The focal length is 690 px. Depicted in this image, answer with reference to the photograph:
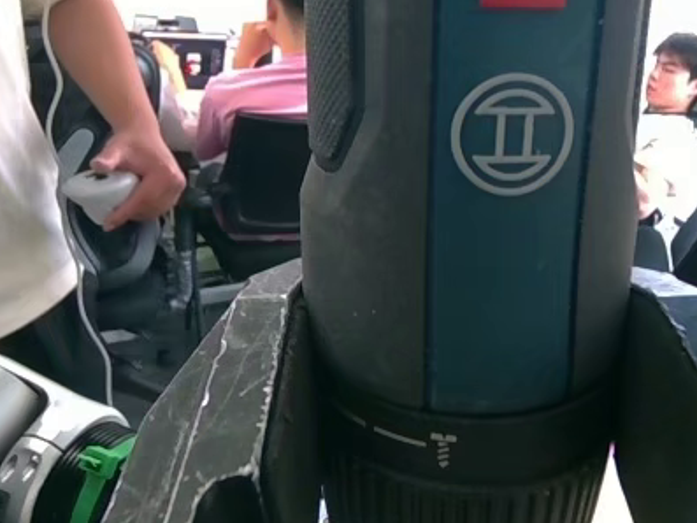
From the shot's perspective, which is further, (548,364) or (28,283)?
(28,283)

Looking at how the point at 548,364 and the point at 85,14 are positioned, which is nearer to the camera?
the point at 548,364

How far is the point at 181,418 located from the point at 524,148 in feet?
0.131

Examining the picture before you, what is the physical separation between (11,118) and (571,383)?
70.3 cm

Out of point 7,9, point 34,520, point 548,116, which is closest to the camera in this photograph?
point 548,116

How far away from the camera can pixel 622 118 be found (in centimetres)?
6.1

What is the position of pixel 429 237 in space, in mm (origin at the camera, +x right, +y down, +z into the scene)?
(8, -2, 66)

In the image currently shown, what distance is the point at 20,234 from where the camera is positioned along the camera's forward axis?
0.690 meters

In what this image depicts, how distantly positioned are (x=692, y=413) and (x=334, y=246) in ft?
0.126

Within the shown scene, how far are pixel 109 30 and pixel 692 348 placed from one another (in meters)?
0.798

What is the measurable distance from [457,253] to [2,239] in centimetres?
69.2

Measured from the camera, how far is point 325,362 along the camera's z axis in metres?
0.078

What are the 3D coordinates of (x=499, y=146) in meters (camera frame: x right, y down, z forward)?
(0.014, -0.011, 0.061)

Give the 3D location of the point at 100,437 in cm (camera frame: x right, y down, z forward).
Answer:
(-9.6, 6.8, 28.3)

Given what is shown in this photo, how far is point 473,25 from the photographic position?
0.192 feet

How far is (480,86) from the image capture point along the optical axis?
6.0cm

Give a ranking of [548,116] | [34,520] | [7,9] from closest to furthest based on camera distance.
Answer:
[548,116], [34,520], [7,9]

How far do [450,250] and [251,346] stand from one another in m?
0.023

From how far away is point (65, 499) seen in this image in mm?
270

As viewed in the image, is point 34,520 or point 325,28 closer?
point 325,28

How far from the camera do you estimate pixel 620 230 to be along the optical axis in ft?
0.218

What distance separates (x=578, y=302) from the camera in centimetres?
6.9

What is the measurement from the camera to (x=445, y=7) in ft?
0.192
